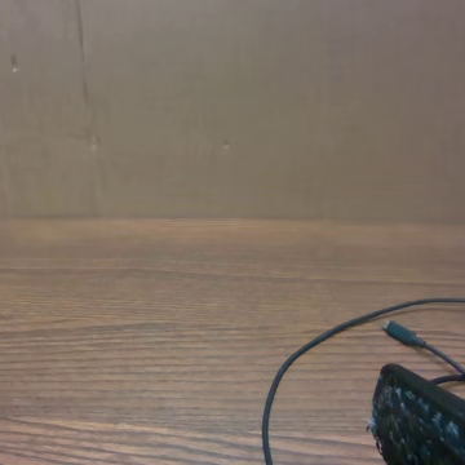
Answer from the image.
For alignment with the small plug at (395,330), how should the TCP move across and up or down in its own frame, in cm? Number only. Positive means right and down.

(+20.5, +17.2)

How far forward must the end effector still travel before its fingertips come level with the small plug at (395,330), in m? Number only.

0.241

